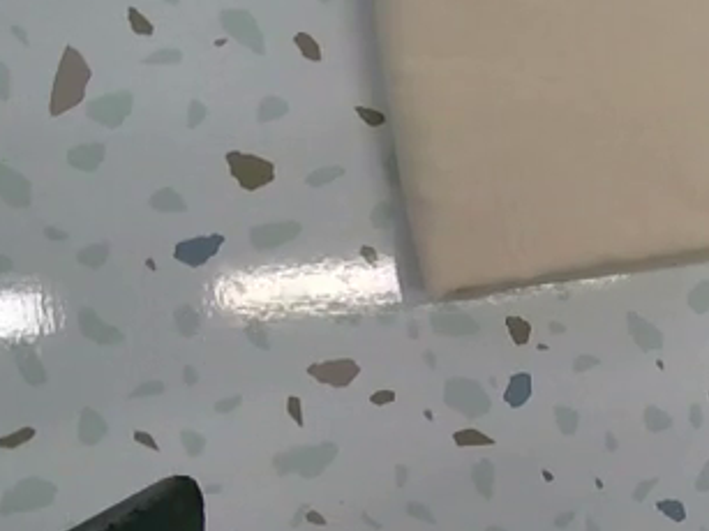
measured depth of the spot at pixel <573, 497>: 38 centimeters.
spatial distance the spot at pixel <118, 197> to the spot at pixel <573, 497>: 23 centimeters.
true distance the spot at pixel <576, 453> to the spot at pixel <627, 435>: 3 centimeters.
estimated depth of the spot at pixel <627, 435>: 39 centimeters.
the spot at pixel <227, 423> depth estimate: 36 centimeters.
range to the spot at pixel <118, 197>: 37 centimeters.
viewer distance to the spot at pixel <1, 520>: 35 centimeters.
